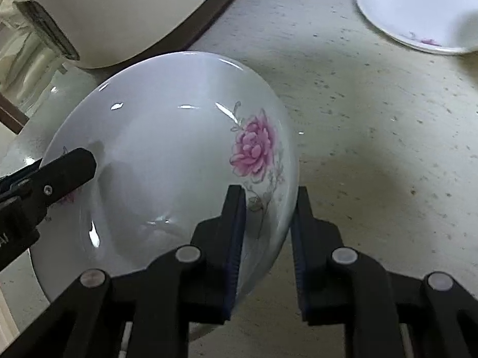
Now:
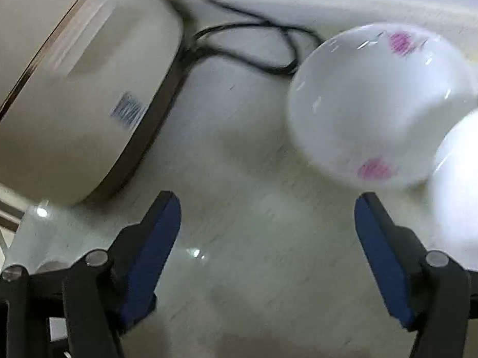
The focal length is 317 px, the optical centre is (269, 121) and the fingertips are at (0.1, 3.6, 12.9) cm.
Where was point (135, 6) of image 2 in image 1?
out of view
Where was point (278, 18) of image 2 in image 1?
out of view
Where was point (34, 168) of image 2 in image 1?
[102, 6]
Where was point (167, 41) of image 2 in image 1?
out of view
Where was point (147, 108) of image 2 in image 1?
out of view
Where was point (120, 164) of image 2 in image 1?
[185, 27]
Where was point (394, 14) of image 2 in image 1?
out of view
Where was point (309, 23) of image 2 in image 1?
out of view
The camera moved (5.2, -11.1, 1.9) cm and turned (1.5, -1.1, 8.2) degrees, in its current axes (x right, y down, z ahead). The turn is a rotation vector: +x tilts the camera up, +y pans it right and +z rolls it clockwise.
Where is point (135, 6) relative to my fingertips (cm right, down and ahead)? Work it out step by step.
Same point in image 1: out of view, so can't triangulate
Depth ≈ 25.8 cm
Right of the camera ≈ -12.3 cm
Down from the camera ≈ -10.6 cm
Offset = (right, down, depth) - fingertips = (-12.3, -10.6, 25.8) - (0.1, 3.6, 12.9) = (-12.4, -14.2, 12.9) cm
Between the fingers? no
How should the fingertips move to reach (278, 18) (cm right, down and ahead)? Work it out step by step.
Same point in image 1: out of view, so can't triangulate
Depth ≈ 32.1 cm
Right of the camera ≈ 1.0 cm
Down from the camera ≈ -11.0 cm
Offset = (right, down, depth) - fingertips = (1.0, -11.0, 32.1) - (0.1, 3.6, 12.9) = (0.9, -14.6, 19.2) cm
Between the fingers? no
